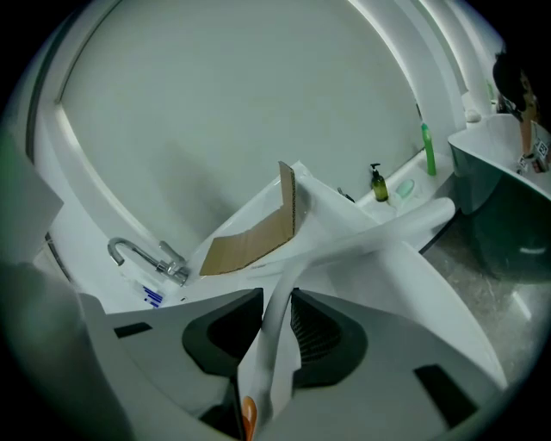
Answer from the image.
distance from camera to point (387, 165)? Roughly 49.7 cm from the viewpoint.
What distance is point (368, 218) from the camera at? It's 12.2 cm away.
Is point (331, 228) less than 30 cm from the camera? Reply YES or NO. YES
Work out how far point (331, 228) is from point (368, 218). Estimated: 4.7 cm.
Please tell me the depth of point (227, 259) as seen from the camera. It's 26.2 cm away.
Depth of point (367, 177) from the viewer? Close to 52.1 cm.
